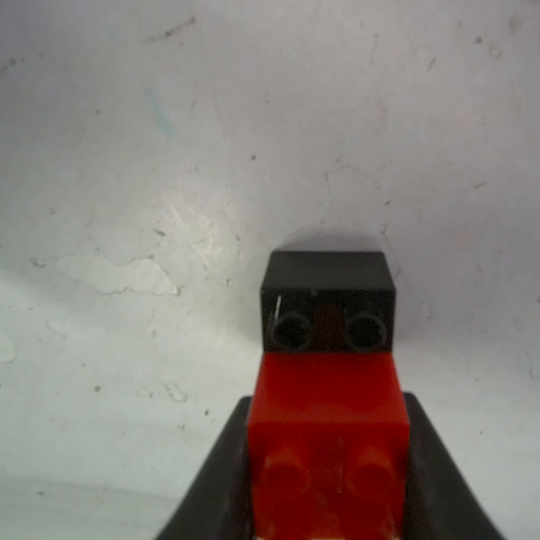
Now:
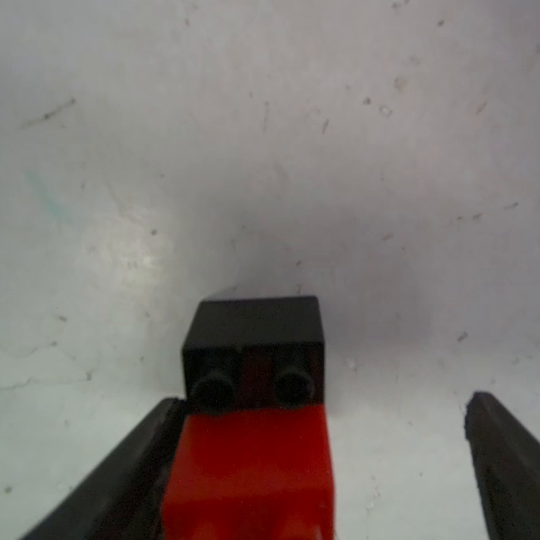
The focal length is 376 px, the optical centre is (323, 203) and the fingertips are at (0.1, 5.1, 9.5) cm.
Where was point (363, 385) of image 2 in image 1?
[435, 336]
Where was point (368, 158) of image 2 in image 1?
[472, 99]
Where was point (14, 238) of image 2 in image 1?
[125, 148]
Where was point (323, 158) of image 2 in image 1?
[425, 96]
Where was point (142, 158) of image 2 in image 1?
[251, 78]
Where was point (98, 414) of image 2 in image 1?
[183, 329]
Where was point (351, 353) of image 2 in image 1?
[427, 301]
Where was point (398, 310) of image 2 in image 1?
[480, 263]
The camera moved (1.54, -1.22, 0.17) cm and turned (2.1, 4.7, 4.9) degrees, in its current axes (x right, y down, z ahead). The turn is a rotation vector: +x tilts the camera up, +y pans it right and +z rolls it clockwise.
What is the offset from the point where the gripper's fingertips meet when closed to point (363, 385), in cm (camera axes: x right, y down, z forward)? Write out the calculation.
Same point in image 1: (435, 336)
Lens distortion: small
With the camera's turn undone = (435, 336) rotated by (-2.1, -4.7, -4.9) degrees = (415, 340)
Disparity in x = 415 − 363 = 52 px
Pixels from centre = 415 − 323 = 92 px
Depth = (focal length × move right − pixels from centre × move ahead) ÷ disparity = (376 × 1.54 − 92 × 0.17) ÷ 52 = (579.04 − 15.64) ÷ 52 = 563.4 ÷ 52 = 10.8 cm
Right of the camera ≈ 1.2 cm
Down from the camera ≈ 4.9 cm
From the fingertips = (right, down, depth) − fingertips = (1.2, 4.9, 10.8) − (0.1, 5.1, 9.5) = (1.1, -0.2, 1.3) cm
Between the fingers? maybe
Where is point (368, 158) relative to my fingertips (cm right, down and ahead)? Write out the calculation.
Same point in image 1: (472, 99)
Lens distortion: small
With the camera's turn undone = (472, 99) rotated by (-2.1, -4.7, -4.9) degrees = (428, 106)
Disparity in x = 428 − 368 = 60 px
Pixels from centre = 428 − 323 = 105 px
Depth = (focal length × move right − pixels from centre × move ahead) ÷ disparity = (376 × 1.54 − 105 × 0.17) ÷ 60 = (579.04 − 17.85) ÷ 60 = 561.19 ÷ 60 = 9.4 cm
Right of the camera = (x − centre x) × depth ÷ focal length = (368 − 323) × 9.4 ÷ 376 = 1.1 cm
Down from the camera = (y − centre y) × depth ÷ focal length = (158 − 203) × 9.4 ÷ 376 = -1.1 cm
From the fingertips = (right, down, depth) − fingertips = (1.1, -1.1, 9.4) − (0.1, 5.1, 9.5) = (1.0, -6.2, -0.1) cm
Between the fingers? no
